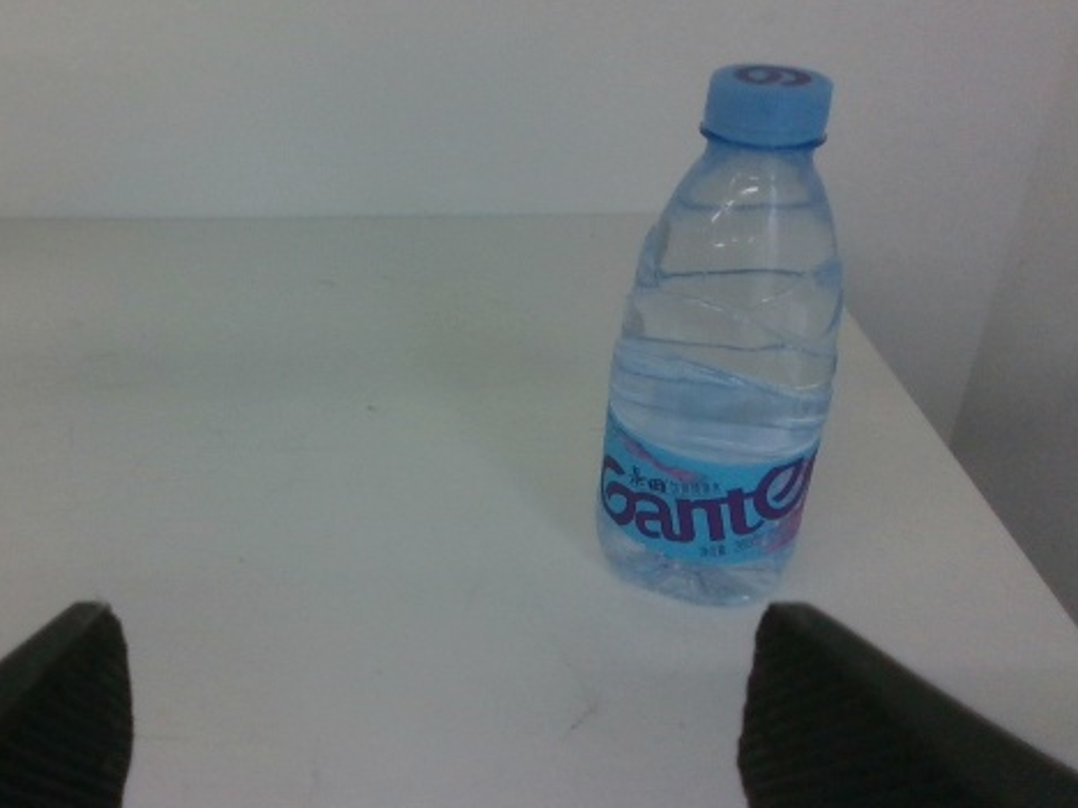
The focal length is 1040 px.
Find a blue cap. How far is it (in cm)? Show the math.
Position in the image: (768, 102)
Edge pixels: (708, 97), (828, 114)
Size in pixels = √((828 − 708)² + (114 − 97)²) = 121 px
Actual size ≈ 3.0 cm
Depth = focal length × actual size ÷ size in pixels = 1040 × 3.0 ÷ 121 = 25.8 cm
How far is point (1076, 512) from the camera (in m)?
0.581
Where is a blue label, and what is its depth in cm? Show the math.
Position in the image: (712, 512)
Edge pixels: (601, 481), (801, 510)
Size in pixels = √((801 − 601)² + (510 − 481)²) = 202 px
Actual size ≈ 6.1 cm
Depth = focal length × actual size ÷ size in pixels = 1040 × 6.1 ÷ 202 = 31.4 cm
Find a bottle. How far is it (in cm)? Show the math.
Position in the image: (733, 314)
Edge pixels: (678, 596), (784, 68)
Size in pixels = √((784 − 678)² + (596 − 68)²) = 539 px
Actual size ≈ 16.5 cm
Depth = focal length × actual size ÷ size in pixels = 1040 × 16.5 ÷ 539 = 31.8 cm
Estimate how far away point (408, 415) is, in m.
0.444
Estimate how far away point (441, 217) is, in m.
0.642
